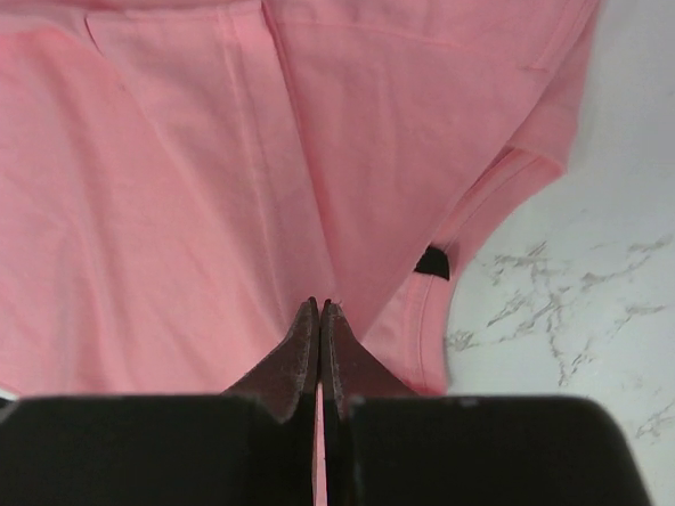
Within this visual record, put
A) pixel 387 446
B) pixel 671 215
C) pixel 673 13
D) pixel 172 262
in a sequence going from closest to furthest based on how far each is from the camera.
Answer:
pixel 387 446 → pixel 673 13 → pixel 671 215 → pixel 172 262

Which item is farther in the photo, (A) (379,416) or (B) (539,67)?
(B) (539,67)

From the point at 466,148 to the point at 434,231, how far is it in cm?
4.3

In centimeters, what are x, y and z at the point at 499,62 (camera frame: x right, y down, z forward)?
(7.0, -8.2, 19.1)

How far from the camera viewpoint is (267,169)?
0.230 meters

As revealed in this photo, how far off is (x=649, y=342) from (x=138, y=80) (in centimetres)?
29.2

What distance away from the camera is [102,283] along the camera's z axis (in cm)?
28.6

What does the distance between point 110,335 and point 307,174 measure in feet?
0.614

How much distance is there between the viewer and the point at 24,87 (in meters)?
0.244

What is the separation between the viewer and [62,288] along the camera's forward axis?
11.70 inches

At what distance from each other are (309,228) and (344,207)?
2.2 cm

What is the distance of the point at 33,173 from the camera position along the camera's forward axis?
26.6 centimetres

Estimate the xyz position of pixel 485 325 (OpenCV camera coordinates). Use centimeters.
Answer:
(8.0, 3.9, 24.2)

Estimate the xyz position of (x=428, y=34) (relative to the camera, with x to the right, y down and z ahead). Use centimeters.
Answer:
(4.0, -9.6, 19.5)

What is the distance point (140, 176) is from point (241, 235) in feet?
0.223

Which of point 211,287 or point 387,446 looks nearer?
point 387,446

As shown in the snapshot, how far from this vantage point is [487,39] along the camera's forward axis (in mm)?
189

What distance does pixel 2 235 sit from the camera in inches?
11.43

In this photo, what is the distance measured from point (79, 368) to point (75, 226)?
11.6cm

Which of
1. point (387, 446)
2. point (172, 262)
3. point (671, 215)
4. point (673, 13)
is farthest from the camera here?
point (172, 262)

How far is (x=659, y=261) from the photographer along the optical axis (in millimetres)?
211

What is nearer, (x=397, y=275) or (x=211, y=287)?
(x=397, y=275)

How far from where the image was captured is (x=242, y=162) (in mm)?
232
